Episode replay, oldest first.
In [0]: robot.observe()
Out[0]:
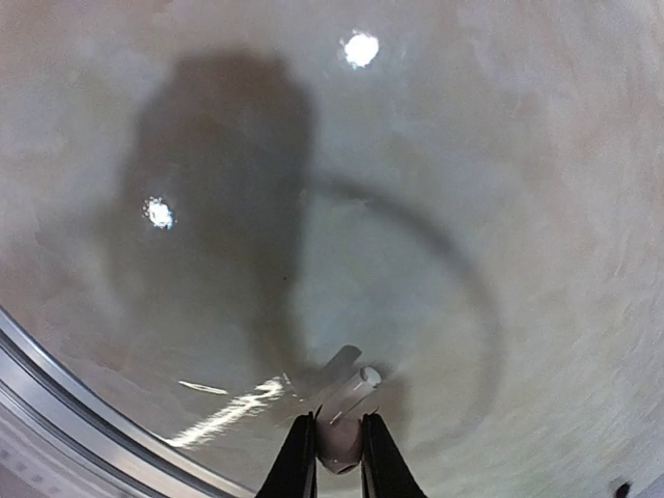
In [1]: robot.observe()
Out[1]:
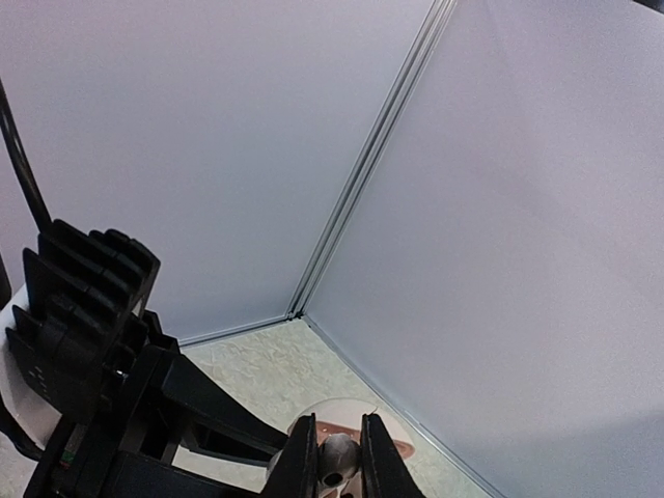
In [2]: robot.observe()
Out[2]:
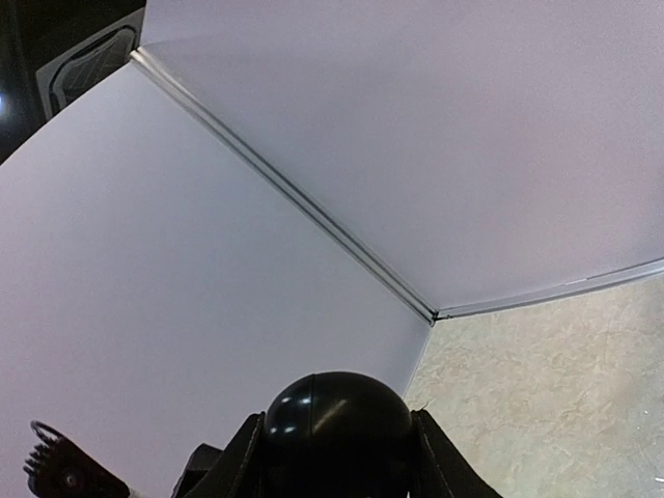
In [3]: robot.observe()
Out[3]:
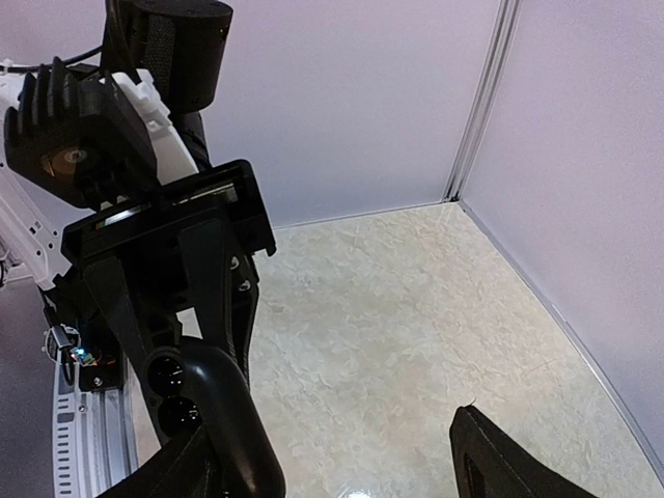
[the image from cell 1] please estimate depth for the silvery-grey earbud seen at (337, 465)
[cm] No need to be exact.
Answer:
8
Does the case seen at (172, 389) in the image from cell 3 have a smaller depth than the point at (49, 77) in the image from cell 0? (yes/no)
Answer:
no
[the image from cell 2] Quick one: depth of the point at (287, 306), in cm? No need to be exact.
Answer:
69
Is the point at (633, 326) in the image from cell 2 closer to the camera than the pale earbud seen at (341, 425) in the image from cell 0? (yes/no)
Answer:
no
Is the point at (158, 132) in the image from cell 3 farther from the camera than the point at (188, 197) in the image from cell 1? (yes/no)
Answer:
no
